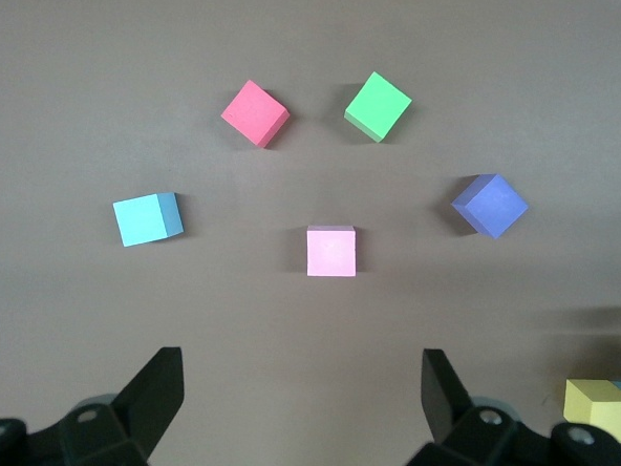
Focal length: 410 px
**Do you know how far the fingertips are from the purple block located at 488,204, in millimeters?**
Roughly 426 mm

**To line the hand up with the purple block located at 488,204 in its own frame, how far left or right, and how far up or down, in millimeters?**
216 mm to the right, 49 mm up

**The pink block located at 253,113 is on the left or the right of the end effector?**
Left

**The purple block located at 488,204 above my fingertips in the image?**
Yes

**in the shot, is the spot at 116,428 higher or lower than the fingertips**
Lower

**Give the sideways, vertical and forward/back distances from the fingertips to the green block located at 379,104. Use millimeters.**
74 mm to the right, 174 mm up, 360 mm forward

